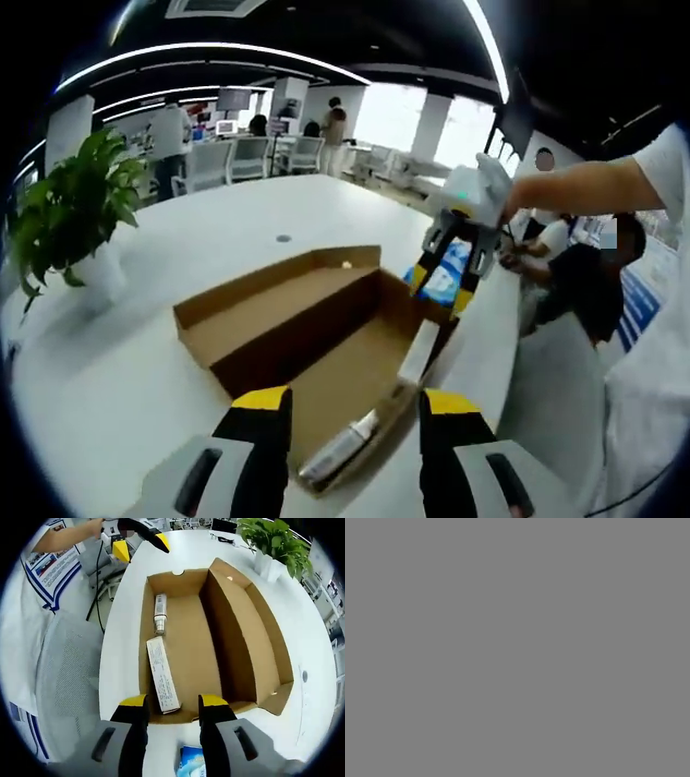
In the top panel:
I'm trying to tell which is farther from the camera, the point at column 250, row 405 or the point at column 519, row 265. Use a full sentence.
Given the point at column 250, row 405 and the point at column 519, row 265, the farther one from the lens is the point at column 519, row 265.
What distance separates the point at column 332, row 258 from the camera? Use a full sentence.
From the viewpoint of this photo, the point at column 332, row 258 is 0.448 m away.
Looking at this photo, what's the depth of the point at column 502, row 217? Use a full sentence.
Relative to the camera, the point at column 502, row 217 sits at a depth of 0.239 m.
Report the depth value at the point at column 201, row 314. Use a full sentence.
Seen from the camera, the point at column 201, row 314 lies at a depth of 0.296 m.
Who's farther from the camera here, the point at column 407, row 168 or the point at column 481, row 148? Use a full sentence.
Comparing the point at column 407, row 168 with the point at column 481, row 148, the object at greater depth is the point at column 407, row 168.
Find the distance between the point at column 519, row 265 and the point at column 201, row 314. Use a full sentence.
Between the point at column 519, row 265 and the point at column 201, row 314, the distance is 1.044 m.
